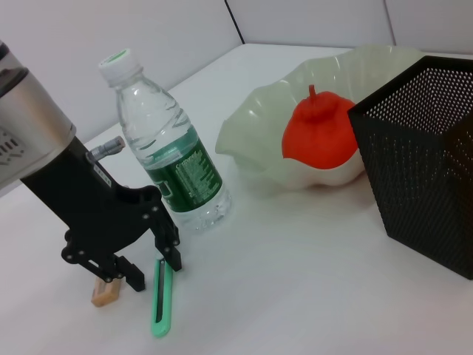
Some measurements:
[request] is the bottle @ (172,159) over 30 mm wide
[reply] Yes.
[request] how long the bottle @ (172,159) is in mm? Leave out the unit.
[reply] 177
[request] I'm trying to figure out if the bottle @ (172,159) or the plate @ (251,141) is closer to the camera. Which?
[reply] bottle
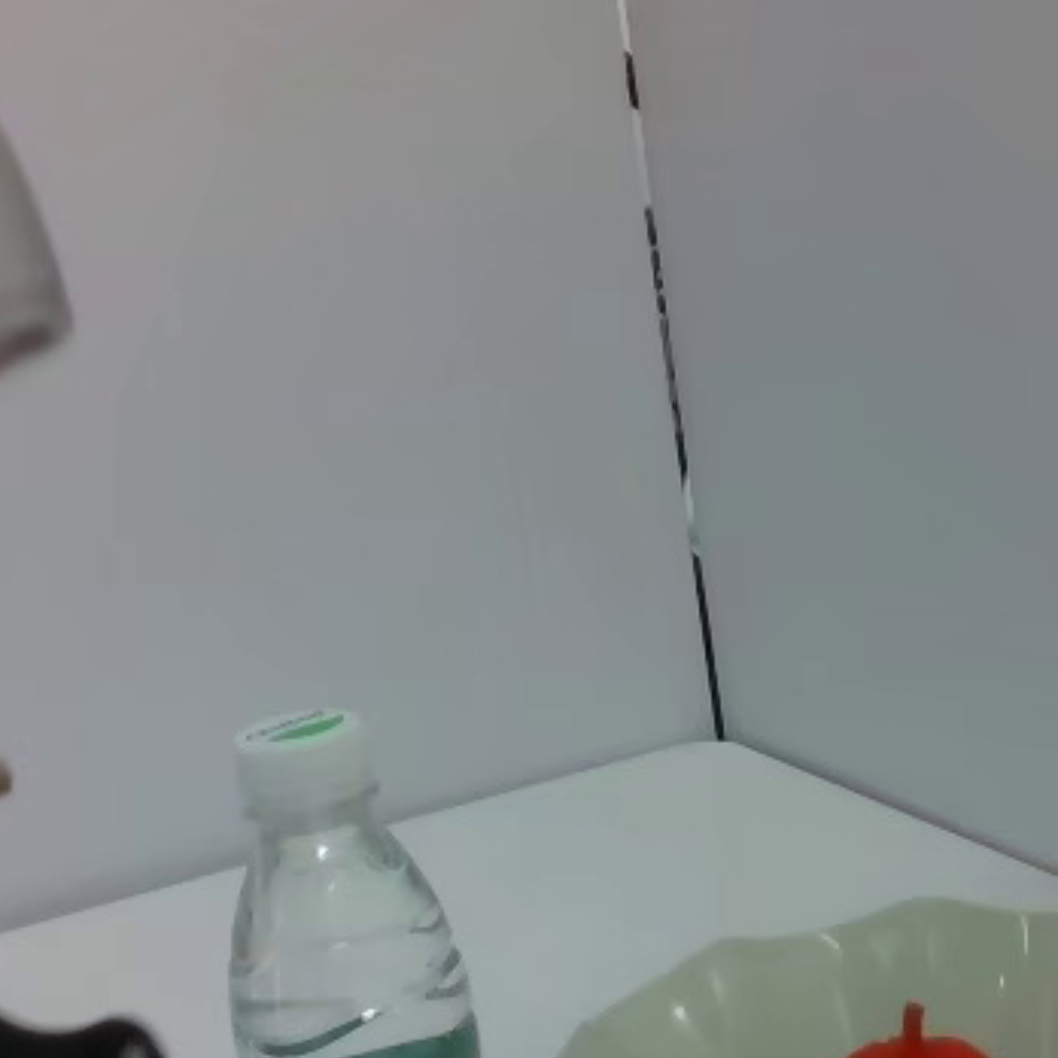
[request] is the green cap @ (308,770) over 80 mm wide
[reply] No.
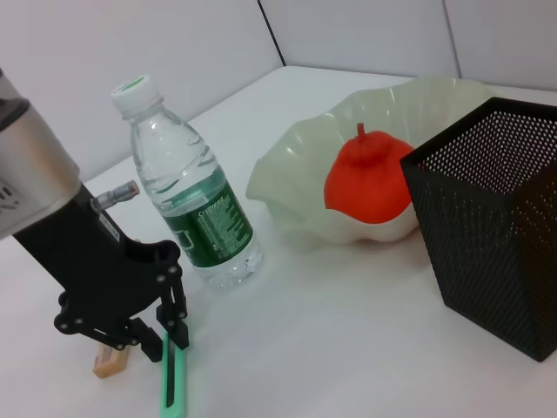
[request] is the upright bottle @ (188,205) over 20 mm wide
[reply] Yes.
